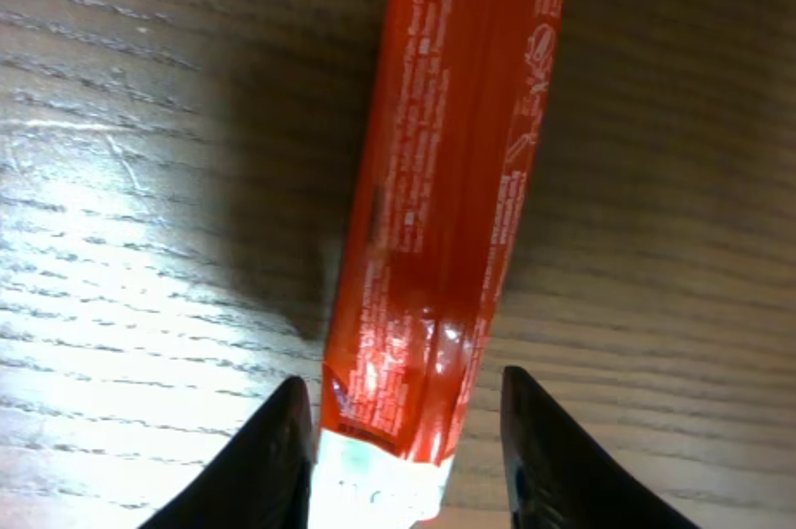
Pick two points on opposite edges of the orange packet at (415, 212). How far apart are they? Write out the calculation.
True size ≈ 2.5 cm
Edges: (355, 202), (514, 230)
Size in the image = √((514 - 355)² + (230 - 202)²) = 161 px
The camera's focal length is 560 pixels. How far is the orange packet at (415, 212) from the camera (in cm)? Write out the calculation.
Depth = focal length × true size / size in the image = 560 × 2.5 / 161 = 8.7 cm
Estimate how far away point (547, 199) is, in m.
0.11
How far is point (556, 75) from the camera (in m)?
0.10
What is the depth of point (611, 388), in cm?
12.6
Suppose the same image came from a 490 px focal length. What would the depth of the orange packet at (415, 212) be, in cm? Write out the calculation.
Depth = focal length × true size / size in the image = 490 × 2.5 / 161 = 7.6 cm
